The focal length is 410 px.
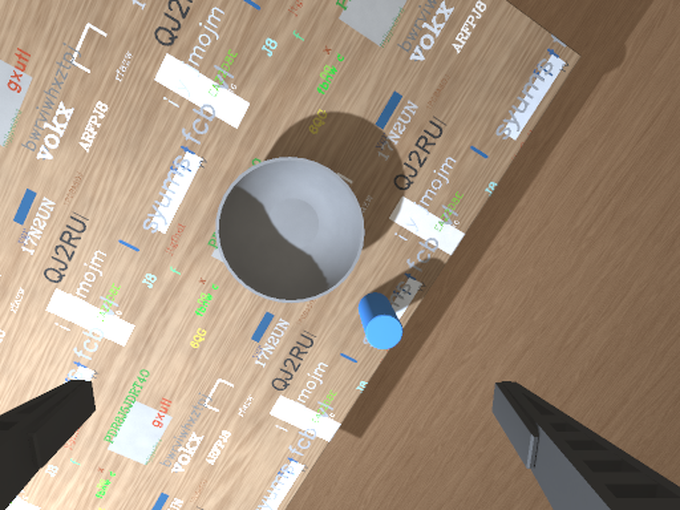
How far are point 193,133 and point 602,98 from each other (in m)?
1.226

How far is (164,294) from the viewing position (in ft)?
1.491

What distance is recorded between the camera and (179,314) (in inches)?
18.14

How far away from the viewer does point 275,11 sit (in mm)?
397

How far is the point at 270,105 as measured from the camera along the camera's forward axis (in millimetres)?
416

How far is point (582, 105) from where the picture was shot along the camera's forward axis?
3.876 ft

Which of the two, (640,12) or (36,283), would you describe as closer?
(36,283)

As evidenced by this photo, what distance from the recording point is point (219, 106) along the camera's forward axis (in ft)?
1.357

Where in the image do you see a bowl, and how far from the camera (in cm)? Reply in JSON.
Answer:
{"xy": [290, 230], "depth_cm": 44.3}

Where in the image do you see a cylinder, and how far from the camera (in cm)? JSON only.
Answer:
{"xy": [380, 320], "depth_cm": 40.3}

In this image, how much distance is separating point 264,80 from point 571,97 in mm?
1096

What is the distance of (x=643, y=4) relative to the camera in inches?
44.45

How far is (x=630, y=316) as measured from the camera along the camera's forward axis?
1.349 metres

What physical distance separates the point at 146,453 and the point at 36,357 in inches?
6.64

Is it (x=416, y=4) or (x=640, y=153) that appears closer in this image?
(x=416, y=4)

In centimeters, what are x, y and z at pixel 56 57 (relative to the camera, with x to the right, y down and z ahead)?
(-27.2, -18.9, 39.4)

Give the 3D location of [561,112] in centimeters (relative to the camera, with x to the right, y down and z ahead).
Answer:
(63.6, -41.1, 118.2)

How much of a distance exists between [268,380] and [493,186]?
1.113ft

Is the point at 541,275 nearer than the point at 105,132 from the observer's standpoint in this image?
No
